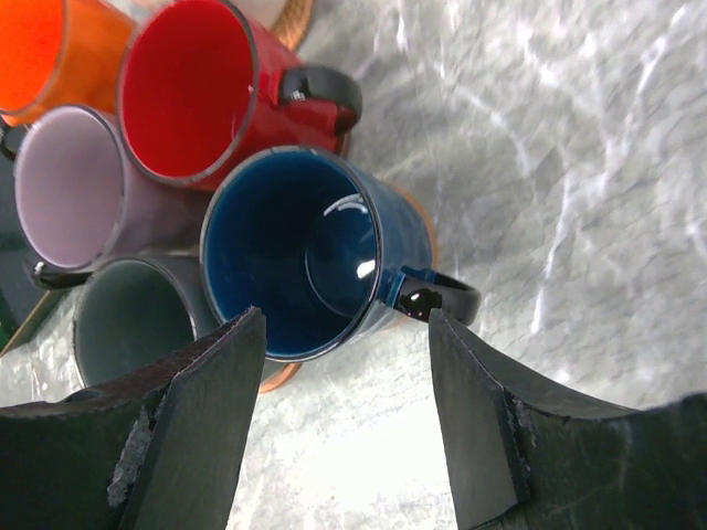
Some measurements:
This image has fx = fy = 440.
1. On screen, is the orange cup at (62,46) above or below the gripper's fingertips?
above
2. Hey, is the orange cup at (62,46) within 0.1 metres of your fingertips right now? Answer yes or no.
no
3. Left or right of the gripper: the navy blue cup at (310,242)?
left
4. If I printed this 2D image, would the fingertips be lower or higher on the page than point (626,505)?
higher
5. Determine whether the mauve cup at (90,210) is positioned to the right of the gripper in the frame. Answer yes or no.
no
